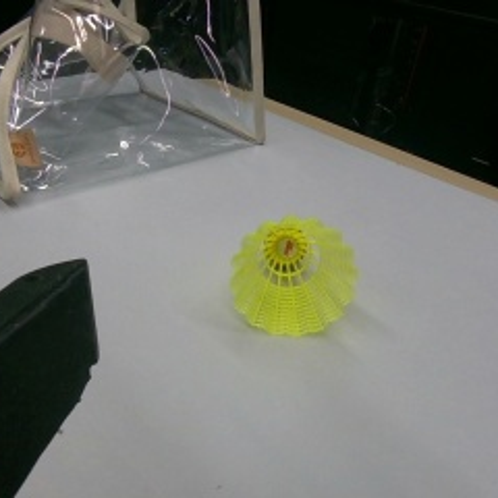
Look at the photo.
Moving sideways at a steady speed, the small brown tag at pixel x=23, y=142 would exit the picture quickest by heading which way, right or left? left
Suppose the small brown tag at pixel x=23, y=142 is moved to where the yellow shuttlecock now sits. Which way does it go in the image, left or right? right
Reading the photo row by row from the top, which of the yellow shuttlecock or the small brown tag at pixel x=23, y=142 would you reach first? the small brown tag
